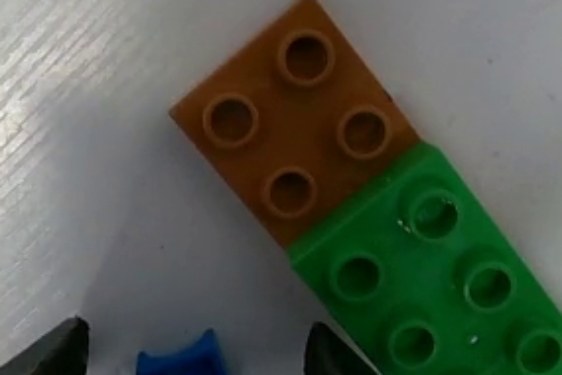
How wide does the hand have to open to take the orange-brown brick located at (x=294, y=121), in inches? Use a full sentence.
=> Width-wise, the orange-brown brick located at (x=294, y=121) comes in at 1.2 inches.
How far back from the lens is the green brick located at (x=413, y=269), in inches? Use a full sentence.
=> From the viewpoint of this photo, the green brick located at (x=413, y=269) is 5.1 inches away.
